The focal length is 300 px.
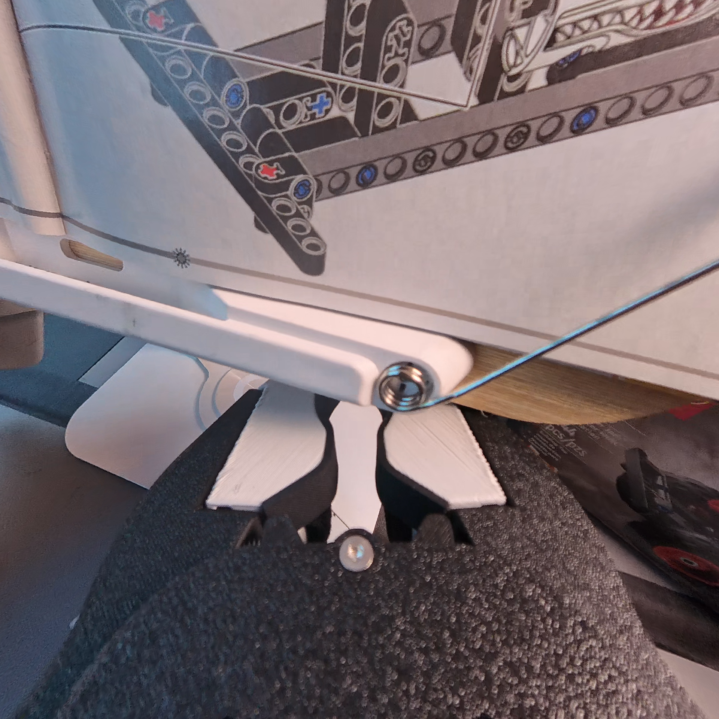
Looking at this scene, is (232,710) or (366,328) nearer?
(232,710)

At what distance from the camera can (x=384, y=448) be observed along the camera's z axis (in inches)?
2.98

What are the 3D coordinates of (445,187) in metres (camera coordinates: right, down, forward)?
(0.014, -0.029, 0.051)

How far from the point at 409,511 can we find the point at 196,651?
1.80 inches

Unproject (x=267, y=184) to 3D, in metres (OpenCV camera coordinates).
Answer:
(-0.017, -0.032, 0.055)

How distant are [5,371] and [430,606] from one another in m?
0.344

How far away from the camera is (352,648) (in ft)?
0.137

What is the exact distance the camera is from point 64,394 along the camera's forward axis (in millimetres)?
228

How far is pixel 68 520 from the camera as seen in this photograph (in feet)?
0.595

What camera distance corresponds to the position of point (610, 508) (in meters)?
0.185

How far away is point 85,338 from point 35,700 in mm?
297

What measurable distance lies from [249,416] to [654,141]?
0.321 ft

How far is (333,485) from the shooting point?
0.256 feet

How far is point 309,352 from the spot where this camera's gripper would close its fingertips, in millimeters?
95

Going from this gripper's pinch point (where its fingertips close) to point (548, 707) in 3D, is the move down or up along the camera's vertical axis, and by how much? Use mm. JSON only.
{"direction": "down", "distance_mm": 57}

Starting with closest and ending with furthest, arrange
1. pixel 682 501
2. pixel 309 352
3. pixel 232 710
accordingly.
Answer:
pixel 232 710, pixel 309 352, pixel 682 501

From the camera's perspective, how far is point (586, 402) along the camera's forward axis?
0.073m

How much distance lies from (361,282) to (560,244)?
0.035 meters

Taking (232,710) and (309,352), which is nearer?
(232,710)

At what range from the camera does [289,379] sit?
0.208ft

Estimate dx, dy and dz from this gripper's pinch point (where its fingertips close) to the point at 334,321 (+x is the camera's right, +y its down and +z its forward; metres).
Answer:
(-0.005, 0.007, -0.090)

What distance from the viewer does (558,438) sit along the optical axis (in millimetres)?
185

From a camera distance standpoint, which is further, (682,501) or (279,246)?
(682,501)

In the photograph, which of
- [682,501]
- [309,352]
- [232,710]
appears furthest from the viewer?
[682,501]

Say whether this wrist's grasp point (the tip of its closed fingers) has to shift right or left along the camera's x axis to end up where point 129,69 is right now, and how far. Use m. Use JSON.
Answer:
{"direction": "left", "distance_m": 0.040}

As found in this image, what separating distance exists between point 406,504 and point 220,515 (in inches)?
1.60

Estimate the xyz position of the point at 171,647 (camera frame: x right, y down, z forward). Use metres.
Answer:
(-0.026, 0.040, 0.041)
